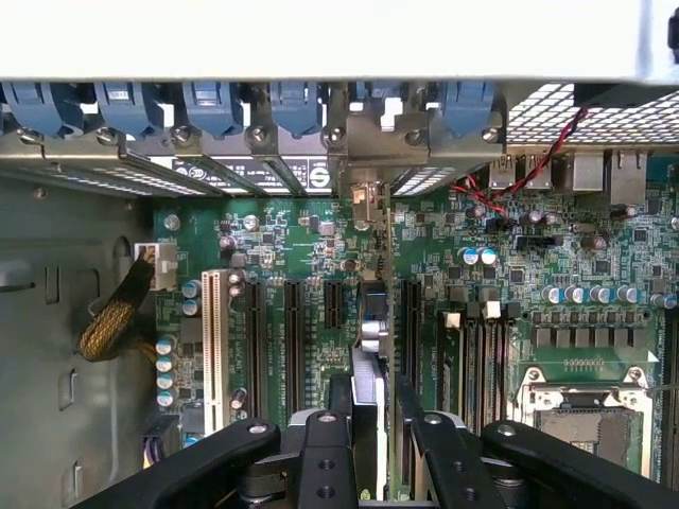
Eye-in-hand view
Estimate how far from the lens the green motherboard seen at (x=296, y=244) is. Roughly is fine.
Answer:
Around 22 cm.
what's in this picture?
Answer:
a black gripper is reaching into an open computer case with a green circuit board inside.
Compute the depth of point (x=663, y=322) in camera coordinates. Roughly is fine.
Answer:
Around 22 cm.
Depth-wise, point (x=465, y=123) or point (x=588, y=490): which comes first?
Answer:
Point (x=588, y=490).
How distant is point (x=518, y=195) from the green motherboard seen at (x=296, y=244)? Roughly is fine.
Answer:
Around 12 cm.
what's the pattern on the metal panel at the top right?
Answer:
it has a grid of small holes, like a mesh.
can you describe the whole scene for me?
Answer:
it's a view down into an open metal computer case, with a green motherboard full of slots, capacitors and chips. a row of blue clips runs along the top, and a bundled cable hangs over the bare metal on the left. black gripper fingers come in from the bottom, around a card standing up from the board.
